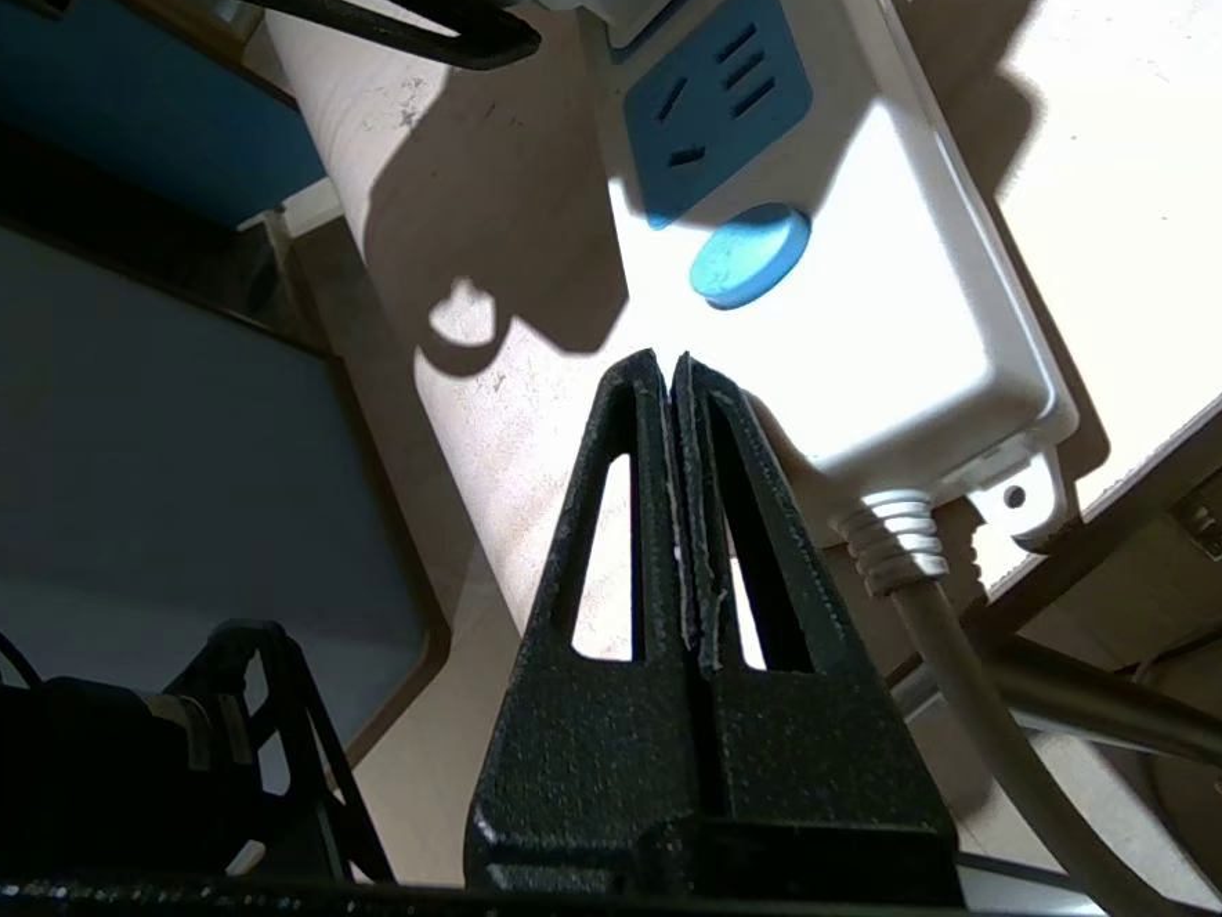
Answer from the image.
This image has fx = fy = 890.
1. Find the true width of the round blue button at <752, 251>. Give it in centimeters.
1.9 centimeters
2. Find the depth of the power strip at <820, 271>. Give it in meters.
0.128 meters
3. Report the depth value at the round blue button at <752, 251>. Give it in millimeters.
135 millimeters
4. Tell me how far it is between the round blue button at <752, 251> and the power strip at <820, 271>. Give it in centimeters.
1.1 centimeters
